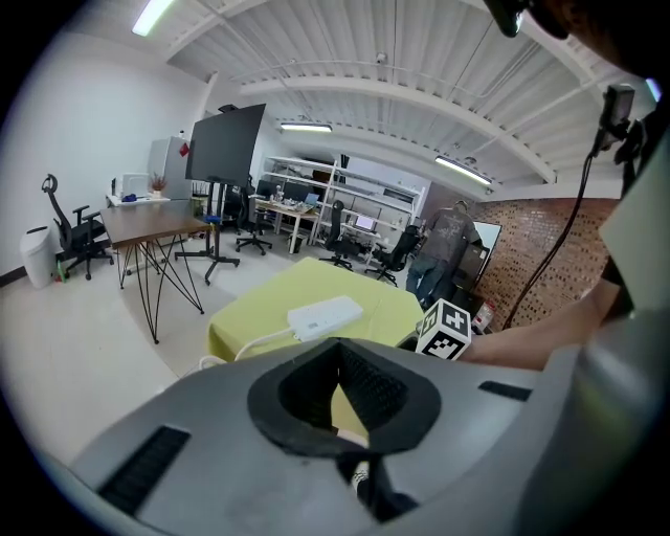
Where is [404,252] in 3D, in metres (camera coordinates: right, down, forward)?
(1.135, -0.200, 2.486)

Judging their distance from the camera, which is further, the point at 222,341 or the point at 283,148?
the point at 283,148

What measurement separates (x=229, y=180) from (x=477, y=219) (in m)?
4.932

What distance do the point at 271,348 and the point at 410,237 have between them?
253.7cm

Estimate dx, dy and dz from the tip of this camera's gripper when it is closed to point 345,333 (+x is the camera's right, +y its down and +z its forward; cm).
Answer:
(1.9, 12.7, 28.4)

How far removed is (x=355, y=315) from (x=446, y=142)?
3.647 metres

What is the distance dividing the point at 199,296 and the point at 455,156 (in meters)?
4.744

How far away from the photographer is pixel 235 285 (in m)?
1.523

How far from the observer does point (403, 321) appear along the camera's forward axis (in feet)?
1.692

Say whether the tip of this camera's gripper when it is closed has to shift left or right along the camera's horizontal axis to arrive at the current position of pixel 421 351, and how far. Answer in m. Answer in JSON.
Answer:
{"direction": "right", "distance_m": 0.127}

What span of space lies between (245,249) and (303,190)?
5.701ft

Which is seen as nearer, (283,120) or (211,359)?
(211,359)

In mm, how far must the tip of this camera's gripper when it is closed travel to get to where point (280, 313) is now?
331

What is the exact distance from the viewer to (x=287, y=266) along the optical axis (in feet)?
7.558

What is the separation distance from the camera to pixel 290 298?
0.464 m

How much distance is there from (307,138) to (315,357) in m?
4.861

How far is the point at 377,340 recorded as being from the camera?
0.400 metres

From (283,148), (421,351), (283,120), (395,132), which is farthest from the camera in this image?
(283,148)

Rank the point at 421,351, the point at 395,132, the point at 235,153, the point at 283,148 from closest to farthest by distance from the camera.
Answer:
the point at 421,351 < the point at 235,153 < the point at 395,132 < the point at 283,148

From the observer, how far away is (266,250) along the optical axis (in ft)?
8.526

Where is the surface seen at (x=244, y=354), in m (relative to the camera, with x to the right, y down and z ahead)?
(-0.186, 0.183, 0.271)

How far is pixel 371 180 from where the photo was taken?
3.267 metres

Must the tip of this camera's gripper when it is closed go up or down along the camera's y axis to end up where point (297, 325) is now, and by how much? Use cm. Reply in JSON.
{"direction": "down", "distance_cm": 8.4}

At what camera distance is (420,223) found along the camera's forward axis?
19.125 feet

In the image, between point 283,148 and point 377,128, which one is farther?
point 283,148

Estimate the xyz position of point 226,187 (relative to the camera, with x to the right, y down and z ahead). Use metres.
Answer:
(-2.200, -1.555, 2.634)

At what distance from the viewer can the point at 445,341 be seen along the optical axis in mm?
194
